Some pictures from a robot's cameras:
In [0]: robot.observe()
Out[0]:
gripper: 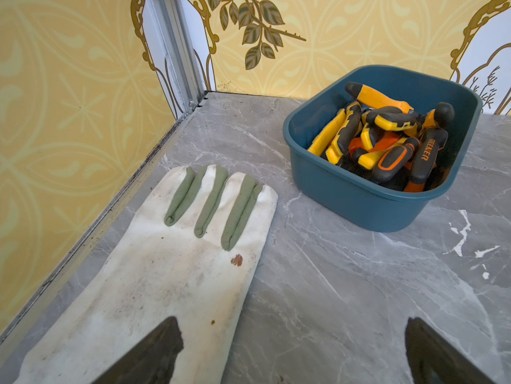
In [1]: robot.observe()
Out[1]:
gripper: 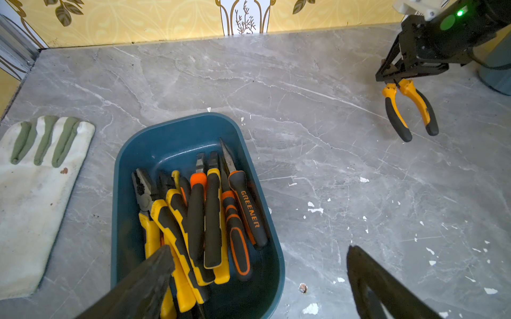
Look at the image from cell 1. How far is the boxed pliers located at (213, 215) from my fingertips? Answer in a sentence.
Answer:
The boxed pliers located at (213, 215) is 107 mm away.
